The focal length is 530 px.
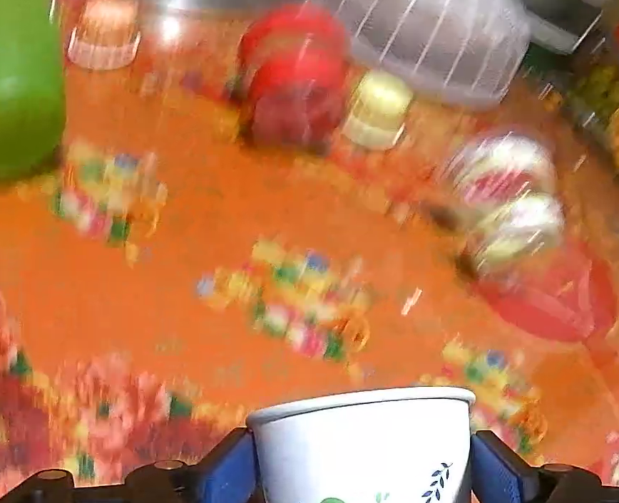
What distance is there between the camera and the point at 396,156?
14.09 inches

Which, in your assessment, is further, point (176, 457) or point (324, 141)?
point (324, 141)

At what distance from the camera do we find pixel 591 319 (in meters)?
0.326

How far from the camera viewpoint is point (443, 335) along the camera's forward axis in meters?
0.265

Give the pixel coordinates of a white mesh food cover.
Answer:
(426,29)

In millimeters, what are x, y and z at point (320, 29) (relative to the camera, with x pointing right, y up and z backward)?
(4, 131, -293)

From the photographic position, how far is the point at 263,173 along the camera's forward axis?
297mm

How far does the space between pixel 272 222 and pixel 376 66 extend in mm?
230

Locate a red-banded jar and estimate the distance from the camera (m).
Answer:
[302, 75], 0.276 m

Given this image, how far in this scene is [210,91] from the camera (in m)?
0.333

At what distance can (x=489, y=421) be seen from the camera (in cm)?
23.8

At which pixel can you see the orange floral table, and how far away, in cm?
[162, 271], 23.0 cm

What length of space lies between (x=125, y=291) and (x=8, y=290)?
5.2 cm

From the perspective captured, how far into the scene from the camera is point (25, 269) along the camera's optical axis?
20.5cm

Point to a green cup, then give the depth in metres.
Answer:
(2,90), 0.194 metres

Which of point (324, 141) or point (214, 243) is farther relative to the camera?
point (324, 141)

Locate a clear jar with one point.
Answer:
(508,207)

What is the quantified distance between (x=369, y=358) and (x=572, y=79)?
0.541m

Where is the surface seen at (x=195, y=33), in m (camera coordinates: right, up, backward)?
(-0.090, 0.170, -0.382)

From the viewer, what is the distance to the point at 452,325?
0.272 meters

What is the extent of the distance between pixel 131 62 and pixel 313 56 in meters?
0.131

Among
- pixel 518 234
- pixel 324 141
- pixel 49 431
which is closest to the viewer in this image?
pixel 49 431
